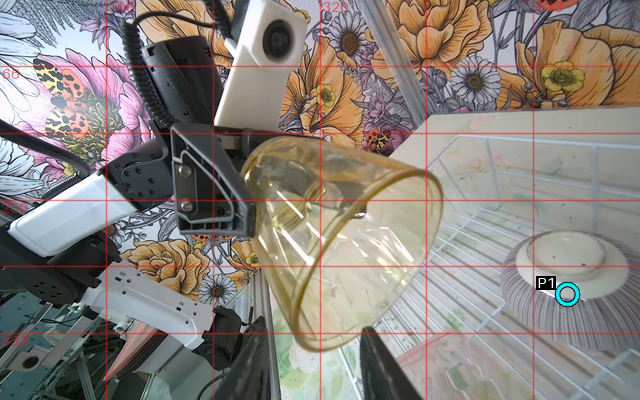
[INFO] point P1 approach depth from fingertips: 8.0cm
